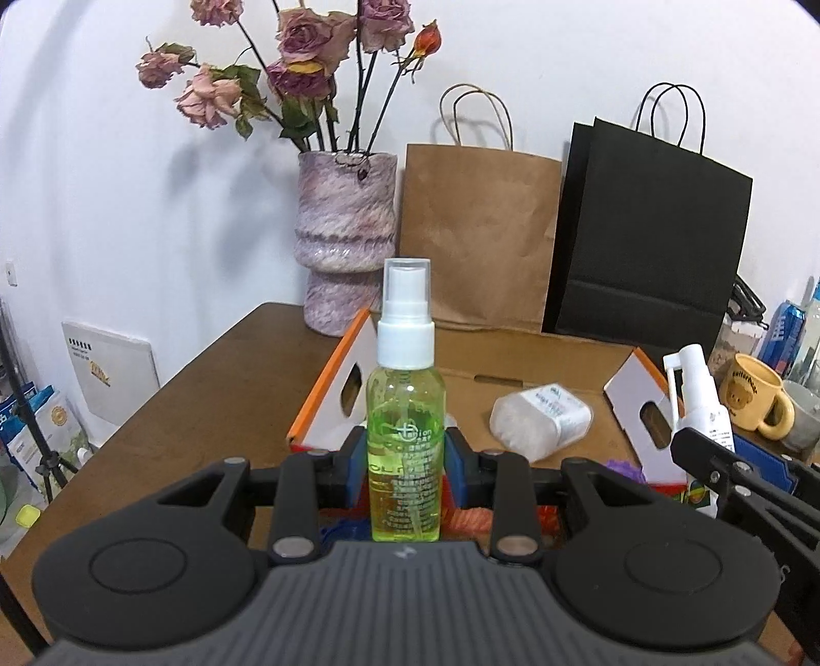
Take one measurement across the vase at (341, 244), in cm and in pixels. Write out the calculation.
Physical size ≈ 12.8 cm
Opposite edges: (296, 243), (395, 246)
Size in the image = √((395 − 296)² + (246 − 243)²) = 99 px
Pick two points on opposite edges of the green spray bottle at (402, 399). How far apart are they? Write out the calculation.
Physical size ≈ 2.9 cm
Opposite edges: (366, 399), (445, 399)
Size in the image = 445 − 366 = 79 px
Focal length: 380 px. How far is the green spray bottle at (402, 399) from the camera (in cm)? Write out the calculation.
Distance from the camera = focal length × physical size / size in the image = 380 × 2.9 / 79 = 13.9 cm
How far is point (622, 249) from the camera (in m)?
0.399
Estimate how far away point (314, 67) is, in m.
0.283
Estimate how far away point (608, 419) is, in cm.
38.8
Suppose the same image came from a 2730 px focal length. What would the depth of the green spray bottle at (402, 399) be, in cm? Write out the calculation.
Distance from the camera = focal length × physical size / size in the image = 2730 × 2.9 / 79 = 100.2 cm
